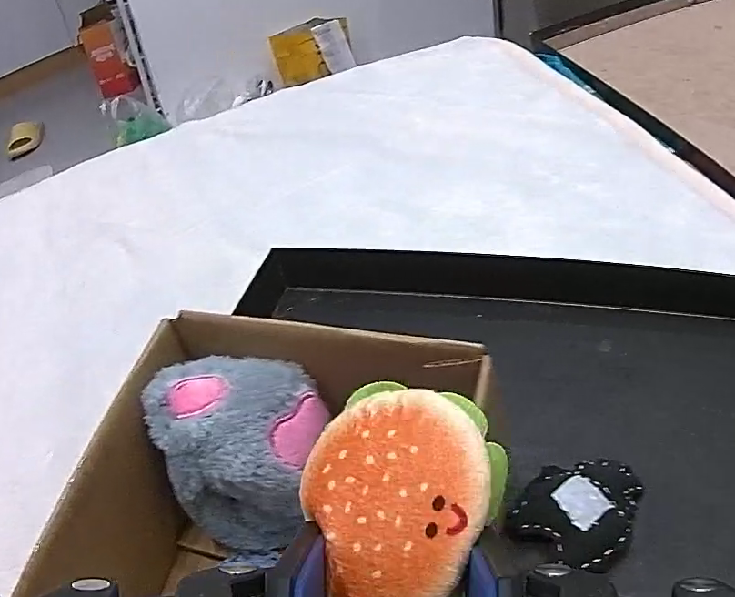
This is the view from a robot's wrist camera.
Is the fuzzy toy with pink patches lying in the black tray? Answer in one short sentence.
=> No, it is in the cardboard box.
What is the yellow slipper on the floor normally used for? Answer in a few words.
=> Wearing on a foot.
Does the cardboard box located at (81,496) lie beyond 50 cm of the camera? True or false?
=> False.
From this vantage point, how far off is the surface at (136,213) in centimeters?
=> 61.2
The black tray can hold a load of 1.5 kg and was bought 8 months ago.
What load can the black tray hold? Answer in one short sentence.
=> The black tray can hold 1.5 kg.
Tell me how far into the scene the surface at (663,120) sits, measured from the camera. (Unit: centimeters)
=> 55.0
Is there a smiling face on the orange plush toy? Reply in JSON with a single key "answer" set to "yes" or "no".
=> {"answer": "yes"}
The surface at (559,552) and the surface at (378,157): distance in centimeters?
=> 40.1
